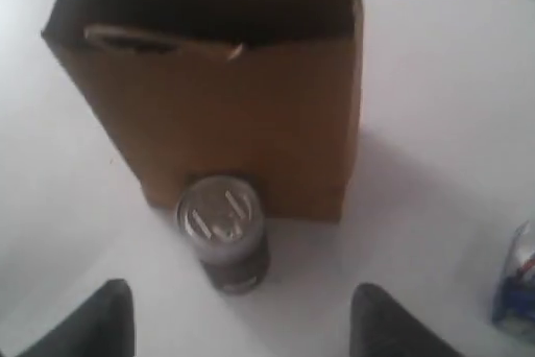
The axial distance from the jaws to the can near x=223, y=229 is 27.1 cm.
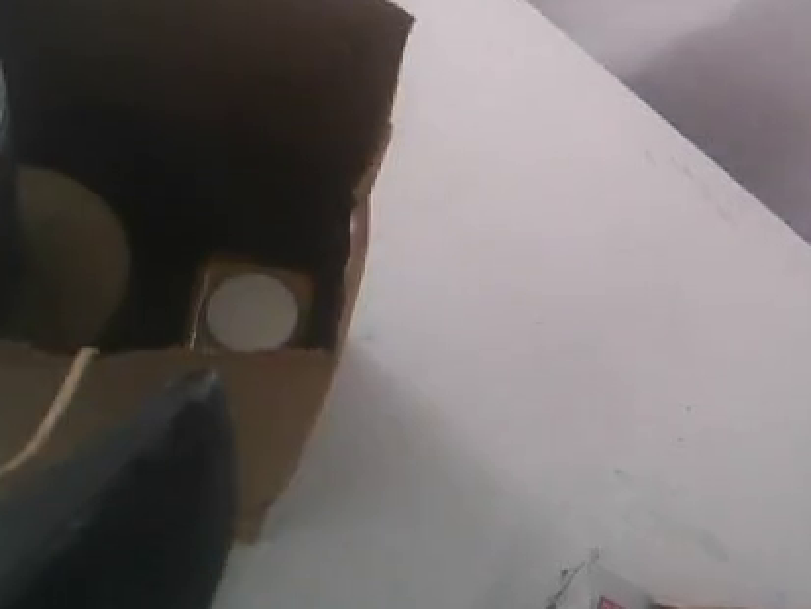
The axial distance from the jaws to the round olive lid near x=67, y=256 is 24.3 cm.
